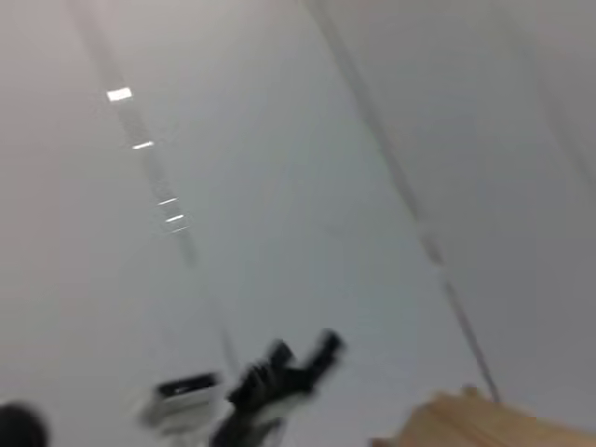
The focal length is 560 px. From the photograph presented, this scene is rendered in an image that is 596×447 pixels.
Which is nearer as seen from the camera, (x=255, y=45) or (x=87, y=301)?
(x=87, y=301)

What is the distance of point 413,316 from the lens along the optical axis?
3.445ft

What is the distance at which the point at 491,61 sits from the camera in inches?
39.68

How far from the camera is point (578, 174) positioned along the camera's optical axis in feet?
2.946

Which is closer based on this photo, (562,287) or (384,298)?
(562,287)

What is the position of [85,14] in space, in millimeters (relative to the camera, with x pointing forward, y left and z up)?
(1013, 390, 375)

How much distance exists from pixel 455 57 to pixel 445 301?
0.452 metres

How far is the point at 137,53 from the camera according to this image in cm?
102.2

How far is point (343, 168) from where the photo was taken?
1071 mm

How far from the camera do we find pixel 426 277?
3.509ft

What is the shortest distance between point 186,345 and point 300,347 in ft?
0.643

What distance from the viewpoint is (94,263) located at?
0.945 metres

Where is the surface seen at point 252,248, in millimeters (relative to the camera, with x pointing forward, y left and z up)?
(1006, 92, -42)

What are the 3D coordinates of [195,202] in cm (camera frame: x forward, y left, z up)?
(99.8, 19.3, 4.0)

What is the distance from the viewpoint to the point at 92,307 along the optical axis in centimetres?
93.4

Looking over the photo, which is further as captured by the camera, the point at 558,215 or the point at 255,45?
the point at 255,45

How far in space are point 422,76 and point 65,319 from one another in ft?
2.477

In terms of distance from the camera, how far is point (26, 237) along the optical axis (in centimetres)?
92.8

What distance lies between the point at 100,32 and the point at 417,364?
2.715 feet

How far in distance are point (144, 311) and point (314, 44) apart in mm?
595

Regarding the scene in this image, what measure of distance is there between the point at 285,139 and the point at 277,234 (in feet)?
0.596
